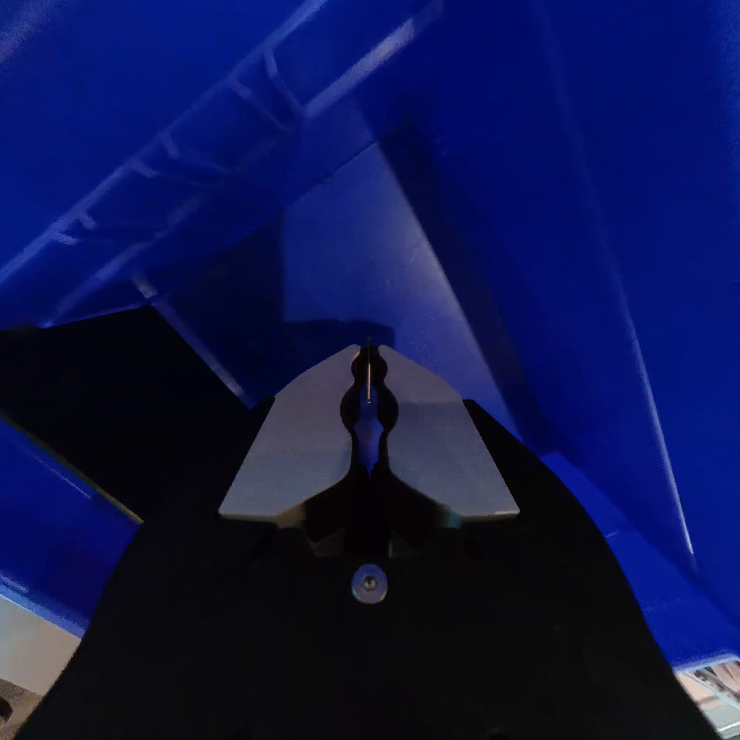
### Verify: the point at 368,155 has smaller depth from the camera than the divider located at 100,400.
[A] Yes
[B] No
[B] No

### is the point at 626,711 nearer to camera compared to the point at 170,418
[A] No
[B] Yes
[B] Yes

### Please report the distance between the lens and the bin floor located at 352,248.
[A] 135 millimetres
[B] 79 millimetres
[A] 135 millimetres

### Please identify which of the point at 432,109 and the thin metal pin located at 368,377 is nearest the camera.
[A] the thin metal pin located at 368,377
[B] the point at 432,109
[B] the point at 432,109

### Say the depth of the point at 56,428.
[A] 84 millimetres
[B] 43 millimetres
[A] 84 millimetres

